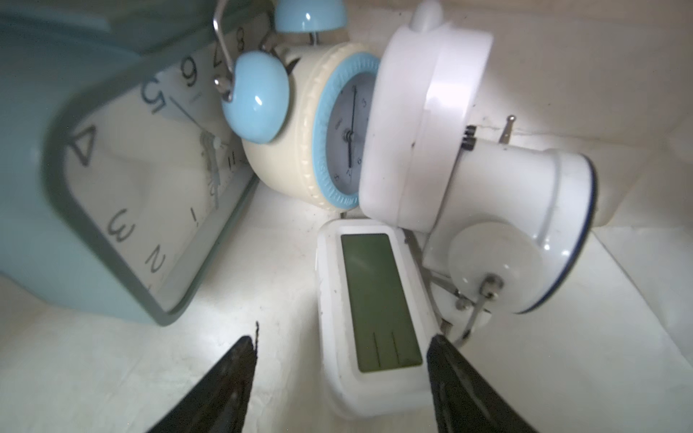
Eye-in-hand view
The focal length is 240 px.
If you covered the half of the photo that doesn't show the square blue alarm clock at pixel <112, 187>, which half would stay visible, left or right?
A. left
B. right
A.
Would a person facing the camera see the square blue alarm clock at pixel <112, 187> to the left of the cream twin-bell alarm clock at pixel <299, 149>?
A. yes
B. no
B.
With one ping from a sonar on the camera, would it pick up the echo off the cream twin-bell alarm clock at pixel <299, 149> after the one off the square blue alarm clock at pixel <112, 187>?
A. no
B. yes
B.
